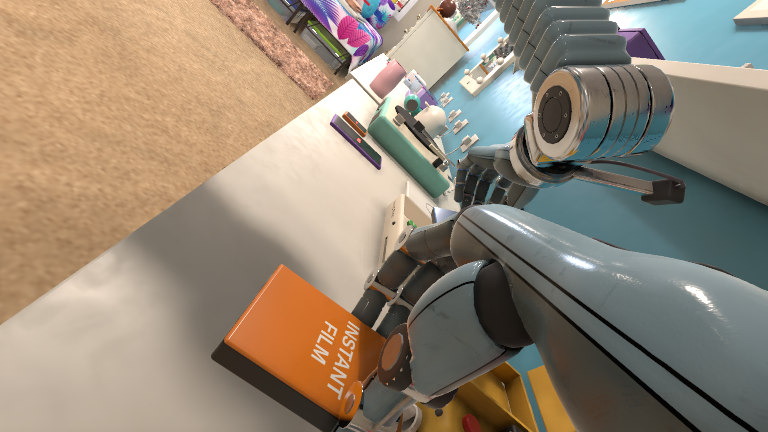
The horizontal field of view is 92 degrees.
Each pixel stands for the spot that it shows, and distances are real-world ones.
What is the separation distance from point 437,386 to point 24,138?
1.470 metres

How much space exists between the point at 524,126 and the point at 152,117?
169.6 cm

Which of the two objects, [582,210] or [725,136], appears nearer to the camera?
[725,136]

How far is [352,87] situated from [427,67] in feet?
7.564

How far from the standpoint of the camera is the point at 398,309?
22.3cm

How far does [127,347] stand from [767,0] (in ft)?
3.852

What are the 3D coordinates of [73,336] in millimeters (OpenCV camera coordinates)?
(-167, 65, 200)

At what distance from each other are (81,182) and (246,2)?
3282mm

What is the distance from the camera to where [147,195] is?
128.6 cm

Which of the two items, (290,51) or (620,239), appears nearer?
(620,239)

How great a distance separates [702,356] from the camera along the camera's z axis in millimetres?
51

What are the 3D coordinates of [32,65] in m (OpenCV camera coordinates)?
(-1.210, -0.518, 1.279)

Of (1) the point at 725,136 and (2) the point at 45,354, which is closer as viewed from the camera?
(2) the point at 45,354

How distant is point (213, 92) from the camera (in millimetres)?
2091

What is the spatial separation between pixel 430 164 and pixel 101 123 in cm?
122.1

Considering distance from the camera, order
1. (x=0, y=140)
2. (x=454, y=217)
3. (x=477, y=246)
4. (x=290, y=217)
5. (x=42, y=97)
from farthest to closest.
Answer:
(x=42, y=97), (x=0, y=140), (x=290, y=217), (x=454, y=217), (x=477, y=246)

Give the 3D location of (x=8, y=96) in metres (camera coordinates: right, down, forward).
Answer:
(-1.149, -0.366, 1.136)

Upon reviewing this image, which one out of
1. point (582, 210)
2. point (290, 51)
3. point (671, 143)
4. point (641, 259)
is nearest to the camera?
point (641, 259)

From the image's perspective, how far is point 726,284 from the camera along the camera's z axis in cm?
6.0

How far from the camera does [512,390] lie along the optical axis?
39.2cm

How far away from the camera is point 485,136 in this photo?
149.1cm

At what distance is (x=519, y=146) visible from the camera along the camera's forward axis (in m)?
0.331

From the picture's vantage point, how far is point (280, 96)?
281.0 centimetres
